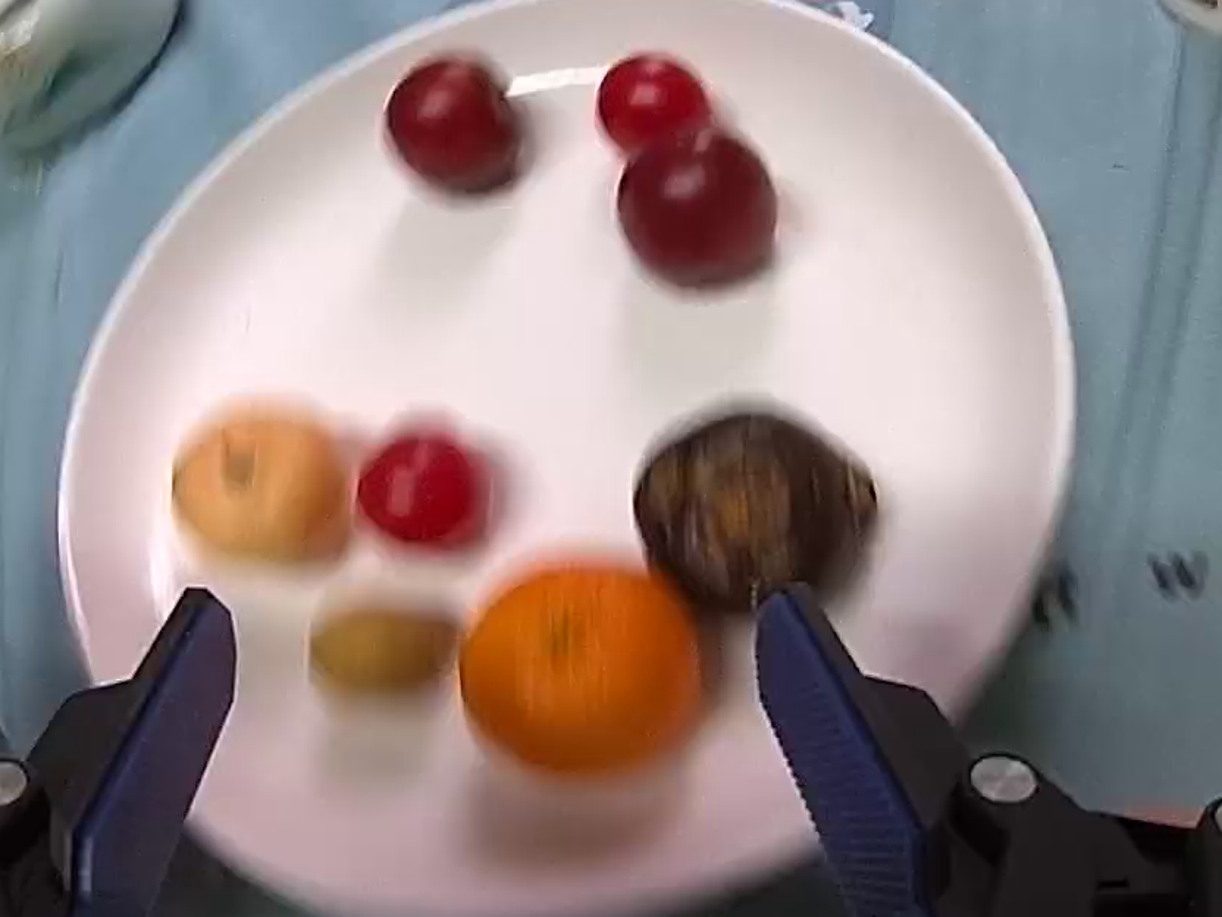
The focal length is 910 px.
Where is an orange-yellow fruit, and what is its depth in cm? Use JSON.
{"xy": [582, 666], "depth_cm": 15.1}
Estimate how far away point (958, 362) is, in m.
0.182
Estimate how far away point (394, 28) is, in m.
0.333
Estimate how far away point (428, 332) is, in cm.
25.0
